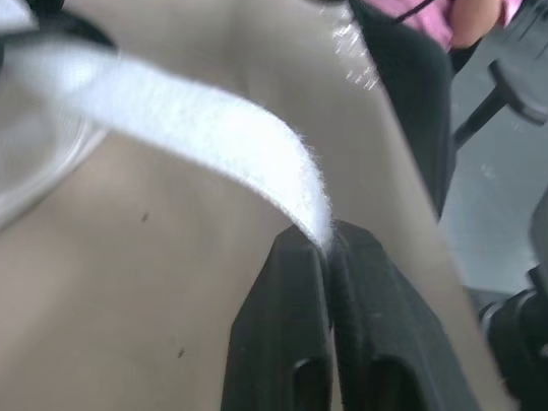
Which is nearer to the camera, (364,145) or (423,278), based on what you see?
(423,278)

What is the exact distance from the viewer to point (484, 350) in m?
0.14

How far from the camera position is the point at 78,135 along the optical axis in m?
0.14

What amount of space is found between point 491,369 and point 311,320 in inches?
4.35

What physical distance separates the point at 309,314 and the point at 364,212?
114 mm

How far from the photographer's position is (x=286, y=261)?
0.07 meters

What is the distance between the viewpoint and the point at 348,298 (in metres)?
0.07

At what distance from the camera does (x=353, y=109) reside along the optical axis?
8.93 inches

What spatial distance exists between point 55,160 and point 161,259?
5.2cm

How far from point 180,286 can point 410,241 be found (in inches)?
3.87

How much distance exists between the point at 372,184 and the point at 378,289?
0.13 meters

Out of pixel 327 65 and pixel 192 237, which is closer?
pixel 192 237

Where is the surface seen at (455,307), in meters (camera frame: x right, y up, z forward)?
(0.070, -0.040, 0.151)

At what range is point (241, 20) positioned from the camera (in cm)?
25.2

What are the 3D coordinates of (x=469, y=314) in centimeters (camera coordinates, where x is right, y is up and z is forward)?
(7.6, -4.2, 15.1)

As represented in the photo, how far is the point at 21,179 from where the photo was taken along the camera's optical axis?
0.13 meters

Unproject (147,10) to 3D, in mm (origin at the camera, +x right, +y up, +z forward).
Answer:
(-68, 106, 222)

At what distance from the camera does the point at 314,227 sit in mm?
81

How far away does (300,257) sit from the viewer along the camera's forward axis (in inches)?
2.89

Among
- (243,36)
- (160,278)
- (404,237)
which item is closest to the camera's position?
(160,278)

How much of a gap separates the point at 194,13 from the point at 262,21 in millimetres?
46

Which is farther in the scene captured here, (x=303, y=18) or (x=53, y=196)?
(x=303, y=18)

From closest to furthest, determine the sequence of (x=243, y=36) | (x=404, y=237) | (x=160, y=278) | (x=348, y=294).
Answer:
(x=348, y=294) → (x=160, y=278) → (x=404, y=237) → (x=243, y=36)
